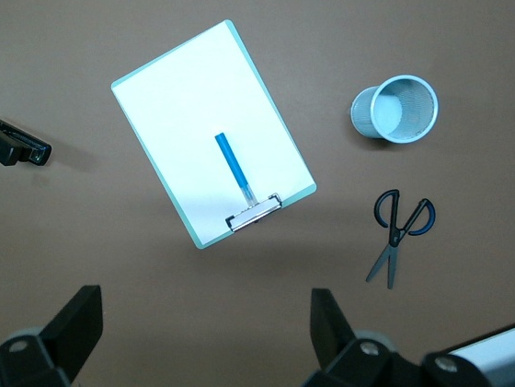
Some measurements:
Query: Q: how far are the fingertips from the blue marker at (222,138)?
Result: 415 mm, roughly.
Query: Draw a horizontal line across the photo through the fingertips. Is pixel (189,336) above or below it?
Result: In the photo, pixel (189,336) is below the fingertips.
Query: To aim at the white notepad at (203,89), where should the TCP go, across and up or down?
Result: Slide 32 mm to the left and 136 mm up.
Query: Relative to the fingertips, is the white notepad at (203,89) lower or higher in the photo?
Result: In the photo, the white notepad at (203,89) appears higher than the fingertips.
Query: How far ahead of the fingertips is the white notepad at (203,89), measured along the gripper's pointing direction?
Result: Something like 427 mm.
